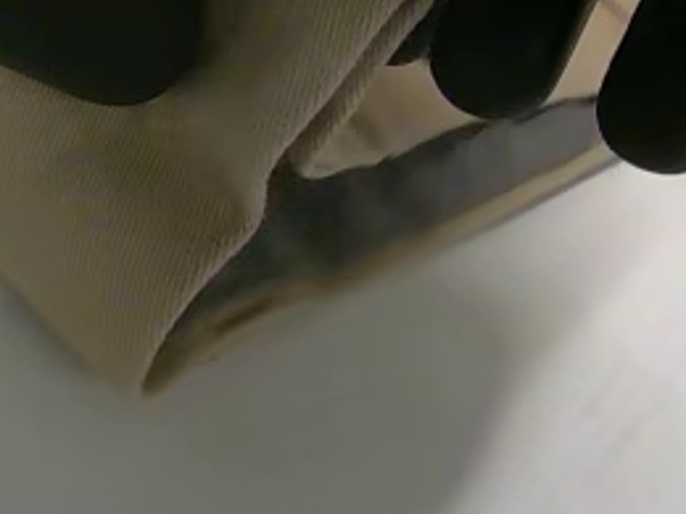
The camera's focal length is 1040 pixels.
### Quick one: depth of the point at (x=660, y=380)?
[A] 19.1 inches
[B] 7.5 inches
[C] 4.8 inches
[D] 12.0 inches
[D] 12.0 inches

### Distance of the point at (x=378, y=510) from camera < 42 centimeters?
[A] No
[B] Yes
[B] Yes

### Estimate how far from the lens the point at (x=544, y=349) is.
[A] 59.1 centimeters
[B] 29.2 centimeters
[B] 29.2 centimeters

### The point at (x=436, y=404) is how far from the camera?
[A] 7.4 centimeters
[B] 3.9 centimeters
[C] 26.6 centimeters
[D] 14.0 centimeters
[C] 26.6 centimeters

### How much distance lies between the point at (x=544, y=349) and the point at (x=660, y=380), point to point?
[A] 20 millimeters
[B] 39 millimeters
[B] 39 millimeters

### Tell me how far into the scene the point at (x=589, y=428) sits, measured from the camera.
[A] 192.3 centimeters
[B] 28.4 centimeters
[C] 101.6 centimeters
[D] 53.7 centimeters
[B] 28.4 centimeters

